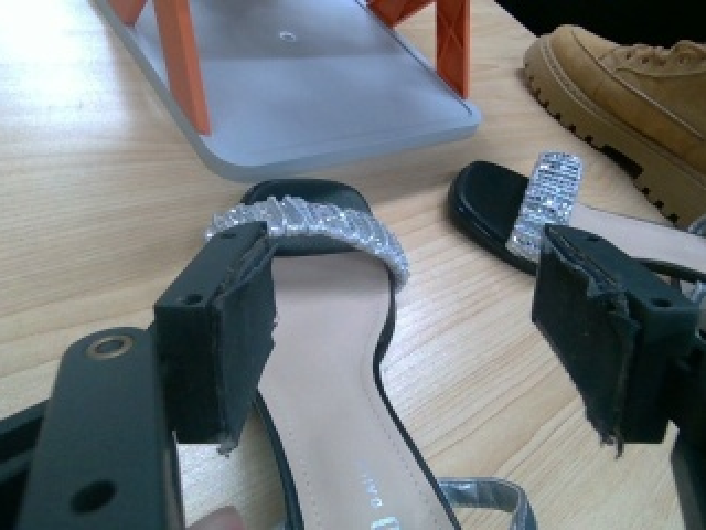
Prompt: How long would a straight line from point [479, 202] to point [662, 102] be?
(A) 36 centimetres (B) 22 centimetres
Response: (B)

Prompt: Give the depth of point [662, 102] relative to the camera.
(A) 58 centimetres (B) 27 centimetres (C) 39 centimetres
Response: (C)

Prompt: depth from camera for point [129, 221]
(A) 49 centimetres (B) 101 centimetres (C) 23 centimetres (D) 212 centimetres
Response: (C)

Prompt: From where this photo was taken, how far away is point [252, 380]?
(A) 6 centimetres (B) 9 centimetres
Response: (B)

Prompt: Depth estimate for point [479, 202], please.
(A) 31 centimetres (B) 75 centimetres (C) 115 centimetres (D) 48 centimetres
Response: (A)

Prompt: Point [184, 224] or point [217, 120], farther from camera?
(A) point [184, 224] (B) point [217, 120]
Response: (B)

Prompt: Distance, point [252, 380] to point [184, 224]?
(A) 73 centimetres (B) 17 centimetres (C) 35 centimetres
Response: (B)

